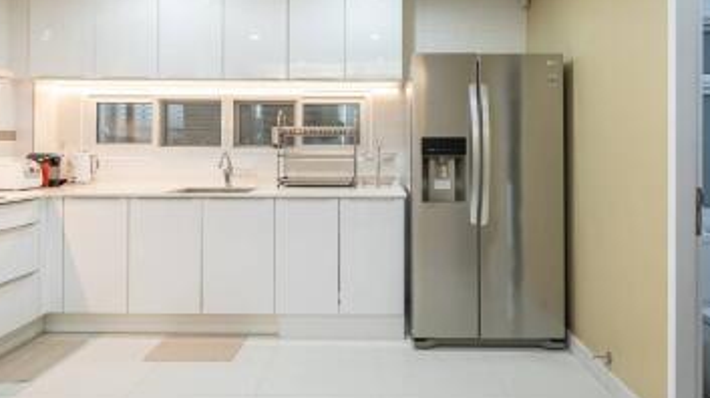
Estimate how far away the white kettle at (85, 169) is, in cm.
359.0
